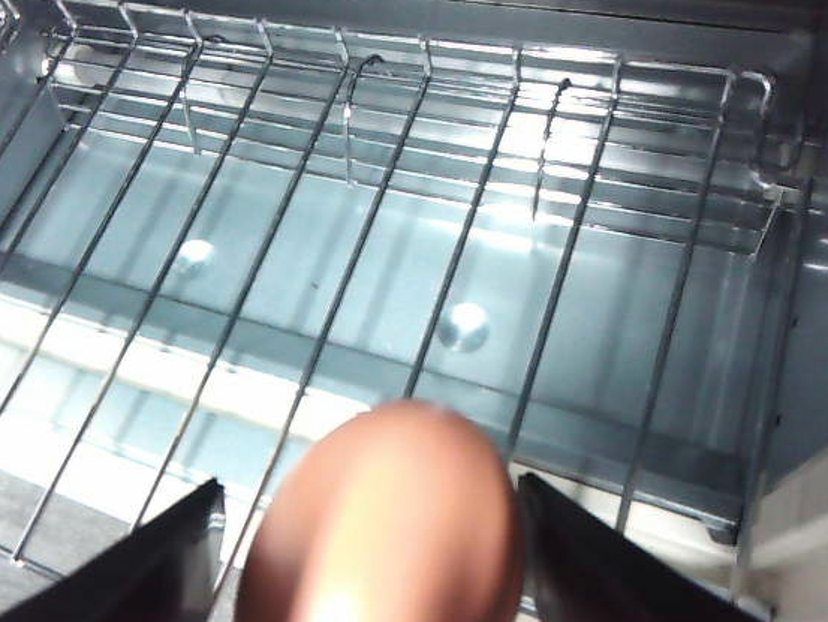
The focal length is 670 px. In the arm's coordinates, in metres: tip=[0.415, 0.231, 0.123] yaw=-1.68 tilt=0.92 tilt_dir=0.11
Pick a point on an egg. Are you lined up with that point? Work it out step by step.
Egg: at (382, 553)
Spot straight below the gripper: (375, 497)
Gap right in the picture: about 0.006 m
Gap up in the picture: about -0.013 m
Picture right, in the arm's axes = (cos(yaw), sin(yaw)) = (cos(-1.68), sin(-1.68)) = (-0.109, -0.994)
Picture up, in the arm's axes = (-sin(yaw), cos(yaw)) = (0.994, -0.109)
Move = gap right * picture right + gap up * picture up = 0.006 * (-0.109, -0.994) + (-0.013) * (0.994, -0.109) = (-0.014, -0.005) m
New position = tip + move = (0.415, 0.231) + (-0.014, -0.005) = (0.401, 0.226) m
Distance to move = sqrt((-0.014)^2 + (-0.005)^2) = 0.015 m
Lined up (within 0.02 m)? 0.015 < 0.02, so yes
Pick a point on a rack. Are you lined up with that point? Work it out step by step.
Rack: at (354, 263)
Spot straight below the gripper: (375, 497)
Gap right in the picture: about -0.022 m
Gap up in the picture: about 0.093 m
Picture right, in the arm's axes = (cos(yaw), sin(yaw)) = (cos(-1.68), sin(-1.68)) = (-0.109, -0.994)
Picture up, in the arm's axes = (-sin(yaw), cos(yaw)) = (0.994, -0.109)
Move = gap right * picture right + gap up * picture up = -0.022 * (-0.109, -0.994) + 0.093 * (0.994, -0.109) = (0.095, 0.012) m
New position = tip + move = (0.415, 0.231) + (0.095, 0.012) = (0.510, 0.243) m
Distance to move = sqrt(0.095^2 + 0.012^2) = 0.096 m
Lined up (within 0.02 m)? 0.096 >= 0.02, so no
